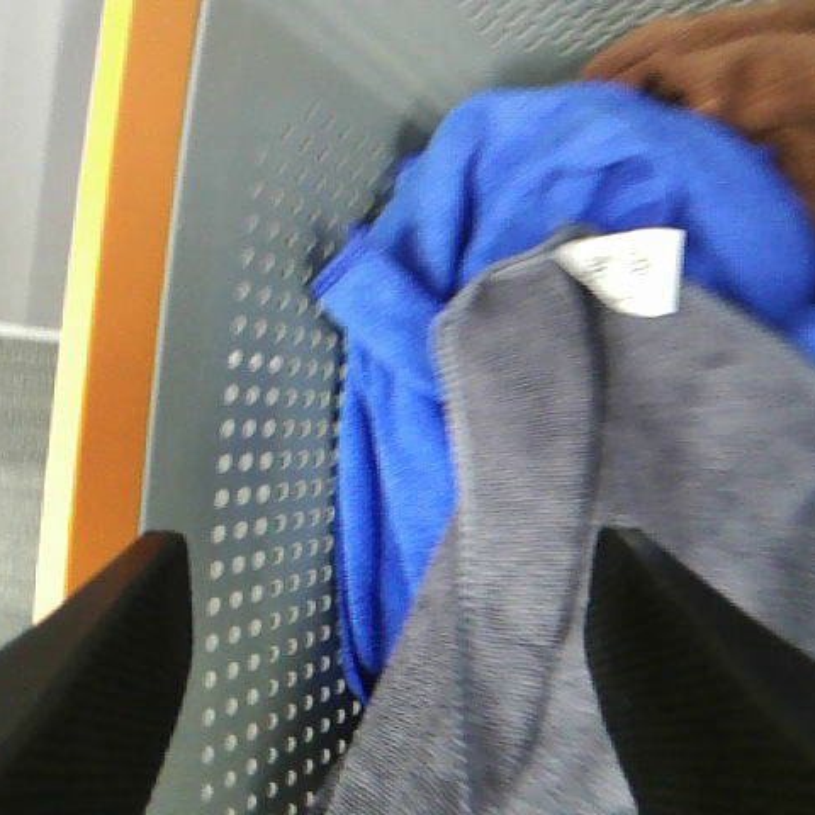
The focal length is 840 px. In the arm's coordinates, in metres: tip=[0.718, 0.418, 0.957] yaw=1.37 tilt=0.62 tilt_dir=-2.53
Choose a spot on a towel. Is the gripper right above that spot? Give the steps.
Towel: pixel (661, 510)
Going straight down, the gripper lands at: (598, 500)
Offset right in the picture: about 0.019 m
Offset up in the picture: about -0.001 m
Picture right, in the arm's axes = (cos(yaw), sin(yaw)) = (cos(1.37), sin(1.37)) = (0.199, 0.980)
Picture up, in the arm's axes = (-sin(yaw), cos(yaw)) = (-0.980, 0.199)
Move = offset right * picture right + offset up * picture up = 0.019 * (0.199, 0.980) + (-0.001) * (-0.980, 0.199) = (0.005, 0.018) m
Goal = tip + move = (0.718, 0.418) + (0.005, 0.018) = (0.723, 0.436) m
Distance to move = sqrt(0.005^2 + 0.018^2) = 0.019 m
Lined up (within 0.02 m)? 0.019 < 0.02, so yes
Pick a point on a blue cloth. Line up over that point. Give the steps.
Blue cloth: pixel (562, 187)
Going straight down, the gripper lands at: (598, 500)
Offset right in the picture: about -0.013 m
Offset up in the picture: about 0.098 m
Picture right, in the arm's axes = (cos(yaw), sin(yaw)) = (cos(1.37), sin(1.37)) = (0.199, 0.980)
Picture up, in the arm's axes = (-sin(yaw), cos(yaw)) = (-0.980, 0.199)
Move = offset right * picture right + offset up * picture up = -0.013 * (0.199, 0.980) + 0.098 * (-0.980, 0.199) = (-0.099, 0.007) m
Goal = tip + move = (0.718, 0.418) + (-0.099, 0.007) = (0.619, 0.425) m
Distance to move = sqrt((-0.099)^2 + 0.007^2) = 0.099 m
Lined up already (within 0.02 m)? 0.099 >= 0.02, so no
